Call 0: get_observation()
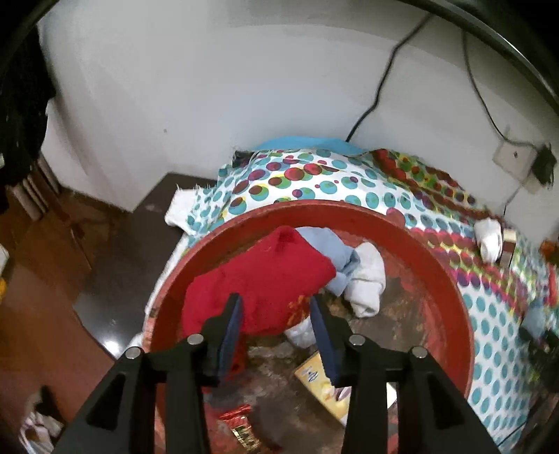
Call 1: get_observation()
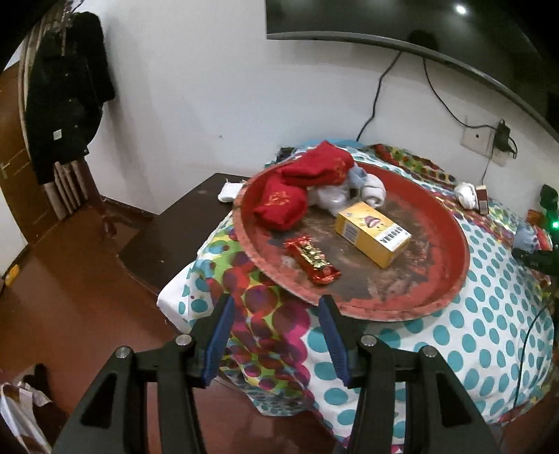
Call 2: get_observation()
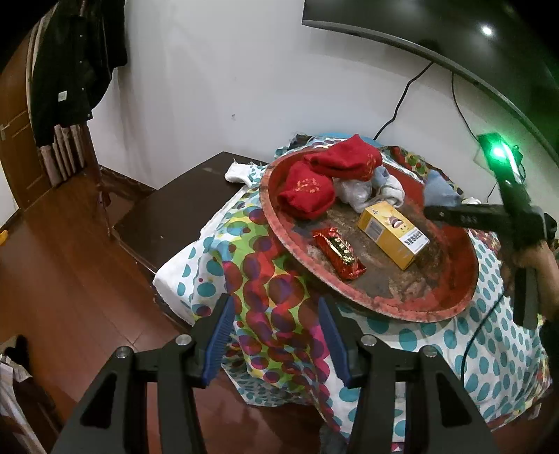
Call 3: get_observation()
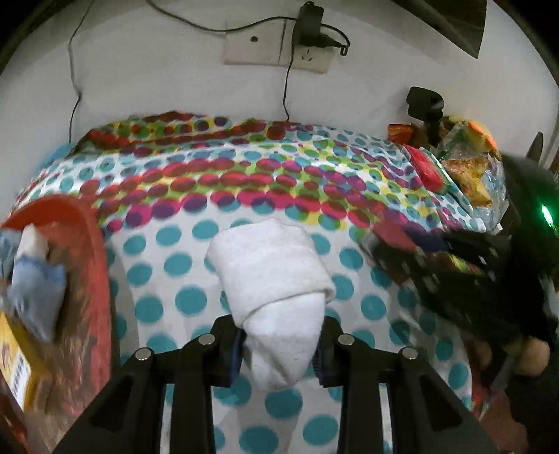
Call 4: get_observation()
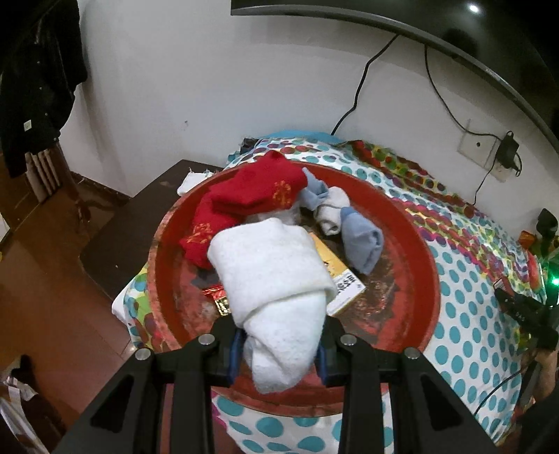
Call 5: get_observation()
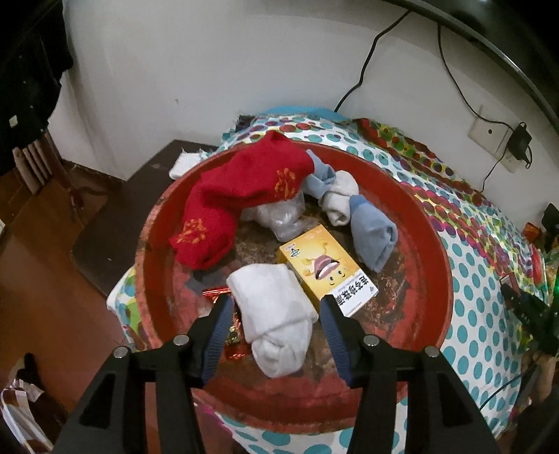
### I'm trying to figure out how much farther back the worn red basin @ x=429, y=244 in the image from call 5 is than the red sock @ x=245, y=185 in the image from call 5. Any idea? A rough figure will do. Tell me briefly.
Roughly 4 centimeters.

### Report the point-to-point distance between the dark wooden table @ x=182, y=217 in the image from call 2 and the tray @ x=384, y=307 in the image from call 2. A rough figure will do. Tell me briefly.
44 centimeters

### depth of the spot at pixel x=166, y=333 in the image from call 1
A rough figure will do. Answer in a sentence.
I'd estimate 74 centimeters.

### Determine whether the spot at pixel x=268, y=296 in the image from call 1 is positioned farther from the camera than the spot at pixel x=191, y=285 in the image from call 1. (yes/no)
No.

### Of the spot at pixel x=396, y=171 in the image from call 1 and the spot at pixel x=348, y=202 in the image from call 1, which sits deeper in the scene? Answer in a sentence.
The spot at pixel x=396, y=171 in the image from call 1 is farther.

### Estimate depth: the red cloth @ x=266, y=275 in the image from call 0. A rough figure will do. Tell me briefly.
Close to 13 centimeters.

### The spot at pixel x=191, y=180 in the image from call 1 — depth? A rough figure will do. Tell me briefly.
86 centimeters from the camera.

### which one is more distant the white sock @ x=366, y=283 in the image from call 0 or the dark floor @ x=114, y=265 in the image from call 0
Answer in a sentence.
The dark floor is further away.

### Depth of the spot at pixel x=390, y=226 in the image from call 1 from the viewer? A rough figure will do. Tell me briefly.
Roughly 23 centimeters.

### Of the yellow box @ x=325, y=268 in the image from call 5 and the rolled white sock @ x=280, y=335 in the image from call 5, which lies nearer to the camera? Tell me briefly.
Looks like the rolled white sock.

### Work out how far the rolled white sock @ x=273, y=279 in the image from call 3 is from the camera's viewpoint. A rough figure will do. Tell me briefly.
Depth: 8 centimeters.

